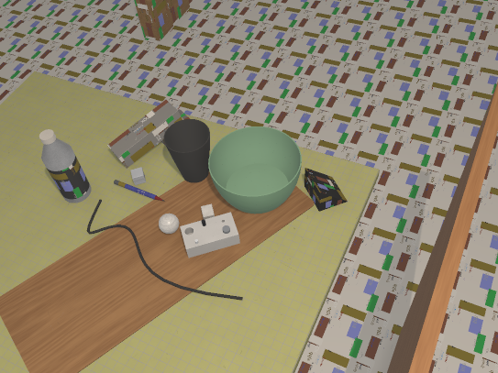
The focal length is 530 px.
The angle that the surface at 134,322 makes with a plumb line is 90 degrees.
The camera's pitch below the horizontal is 51 degrees.
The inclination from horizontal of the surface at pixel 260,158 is 64 degrees.
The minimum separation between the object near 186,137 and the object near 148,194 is 7 cm.
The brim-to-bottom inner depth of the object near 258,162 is 9 cm.
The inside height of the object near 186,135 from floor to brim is 12 cm.
